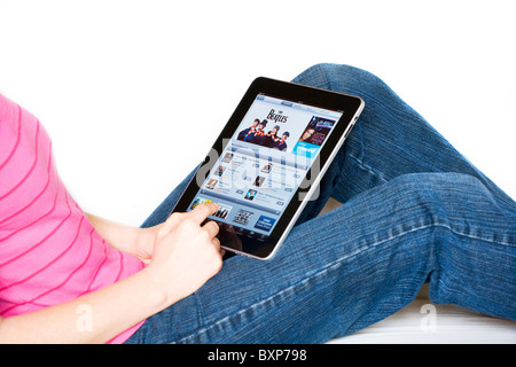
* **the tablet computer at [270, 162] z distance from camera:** 1.11 m
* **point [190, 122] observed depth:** 1.57 m
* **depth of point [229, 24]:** 1.57 m
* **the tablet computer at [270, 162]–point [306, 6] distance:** 0.54 m
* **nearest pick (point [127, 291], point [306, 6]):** point [127, 291]
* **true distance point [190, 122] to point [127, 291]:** 0.65 m
